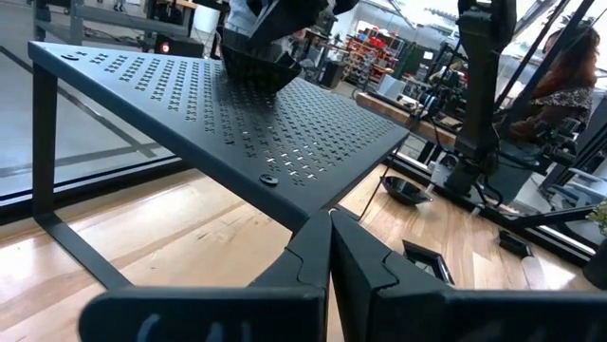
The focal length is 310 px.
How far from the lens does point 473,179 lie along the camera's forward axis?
704 mm

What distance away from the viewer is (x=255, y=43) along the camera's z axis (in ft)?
1.08

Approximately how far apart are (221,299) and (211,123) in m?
0.17

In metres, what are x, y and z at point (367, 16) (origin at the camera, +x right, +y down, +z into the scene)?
(0.850, -2.161, 4.210)

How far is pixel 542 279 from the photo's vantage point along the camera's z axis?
1.713 feet

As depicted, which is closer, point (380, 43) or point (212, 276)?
point (212, 276)

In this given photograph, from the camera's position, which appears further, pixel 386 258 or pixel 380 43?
pixel 380 43

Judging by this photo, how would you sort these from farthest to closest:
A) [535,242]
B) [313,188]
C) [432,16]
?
1. [432,16]
2. [535,242]
3. [313,188]

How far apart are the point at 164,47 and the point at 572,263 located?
13.263 feet

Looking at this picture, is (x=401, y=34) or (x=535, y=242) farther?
(x=401, y=34)

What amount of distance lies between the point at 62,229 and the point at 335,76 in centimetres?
455.0

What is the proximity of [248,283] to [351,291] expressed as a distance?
0.24 meters

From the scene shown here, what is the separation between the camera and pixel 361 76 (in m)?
4.49

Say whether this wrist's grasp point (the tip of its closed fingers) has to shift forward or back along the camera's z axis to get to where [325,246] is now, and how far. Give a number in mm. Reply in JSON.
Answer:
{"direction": "back", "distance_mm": 33}

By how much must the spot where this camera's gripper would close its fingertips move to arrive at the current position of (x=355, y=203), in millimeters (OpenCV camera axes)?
(73, 31, 408)

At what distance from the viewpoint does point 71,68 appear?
0.635 ft

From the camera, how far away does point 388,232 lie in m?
0.47

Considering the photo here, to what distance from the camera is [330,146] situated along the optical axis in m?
0.23

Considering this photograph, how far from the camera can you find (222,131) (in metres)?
0.19

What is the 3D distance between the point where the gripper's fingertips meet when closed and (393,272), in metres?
0.05

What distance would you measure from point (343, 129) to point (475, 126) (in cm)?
47.4

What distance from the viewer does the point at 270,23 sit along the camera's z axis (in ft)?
1.09

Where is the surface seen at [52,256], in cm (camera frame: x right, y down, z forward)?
(-20.3, 6.7, 24.3)

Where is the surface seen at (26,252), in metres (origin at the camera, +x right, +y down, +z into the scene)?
(-0.220, 0.062, 0.239)

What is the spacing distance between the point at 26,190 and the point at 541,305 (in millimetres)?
360

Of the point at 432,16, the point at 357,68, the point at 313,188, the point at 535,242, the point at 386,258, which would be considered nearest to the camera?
the point at 386,258

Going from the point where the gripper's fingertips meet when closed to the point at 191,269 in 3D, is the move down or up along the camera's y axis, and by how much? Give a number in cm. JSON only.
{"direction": "down", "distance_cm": 6.9}
